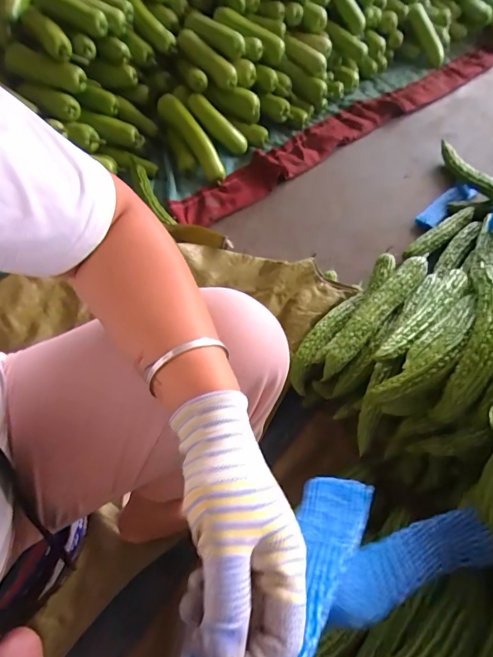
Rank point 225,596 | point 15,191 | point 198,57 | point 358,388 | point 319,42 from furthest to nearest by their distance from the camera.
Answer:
point 319,42, point 198,57, point 358,388, point 15,191, point 225,596

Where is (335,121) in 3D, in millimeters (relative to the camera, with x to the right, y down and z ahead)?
(280, -653, 1240)

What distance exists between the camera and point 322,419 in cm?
71.7

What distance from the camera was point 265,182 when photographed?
3.521 ft

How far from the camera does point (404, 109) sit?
1329 millimetres

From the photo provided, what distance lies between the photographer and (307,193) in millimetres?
1020

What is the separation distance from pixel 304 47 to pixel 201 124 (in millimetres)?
426

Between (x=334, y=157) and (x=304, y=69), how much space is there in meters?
0.300

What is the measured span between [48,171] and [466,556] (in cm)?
53.5

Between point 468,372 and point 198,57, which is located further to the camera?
point 198,57

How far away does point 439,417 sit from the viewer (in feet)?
1.721

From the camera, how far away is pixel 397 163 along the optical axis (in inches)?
43.49

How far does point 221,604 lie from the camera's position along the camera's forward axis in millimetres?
197

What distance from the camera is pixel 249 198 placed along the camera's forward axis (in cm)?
103.4

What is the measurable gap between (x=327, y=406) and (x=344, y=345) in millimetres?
123

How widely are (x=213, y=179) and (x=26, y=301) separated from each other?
1.831 ft

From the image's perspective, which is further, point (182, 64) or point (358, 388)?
point (182, 64)

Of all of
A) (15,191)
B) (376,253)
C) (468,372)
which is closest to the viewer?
(15,191)

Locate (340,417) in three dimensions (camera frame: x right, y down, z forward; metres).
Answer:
(0.166, 0.158, 0.696)

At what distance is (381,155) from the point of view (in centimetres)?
113.2

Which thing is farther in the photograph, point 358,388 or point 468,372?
point 358,388

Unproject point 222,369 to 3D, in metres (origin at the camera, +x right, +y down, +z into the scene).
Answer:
(-0.017, 0.029, 0.274)

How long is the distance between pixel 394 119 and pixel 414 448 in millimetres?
1079
